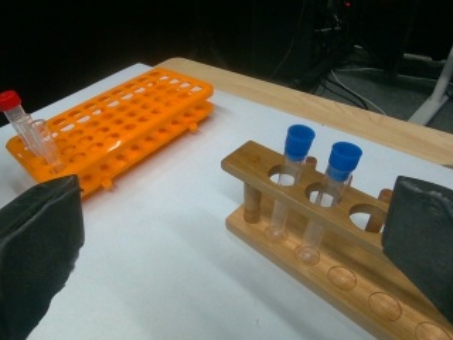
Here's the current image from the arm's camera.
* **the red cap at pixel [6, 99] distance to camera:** 29 centimetres.
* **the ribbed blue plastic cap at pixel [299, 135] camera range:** 18 centimetres.
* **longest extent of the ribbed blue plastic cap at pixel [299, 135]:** 2 centimetres.
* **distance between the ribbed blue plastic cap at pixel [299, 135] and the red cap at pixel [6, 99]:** 26 centimetres.
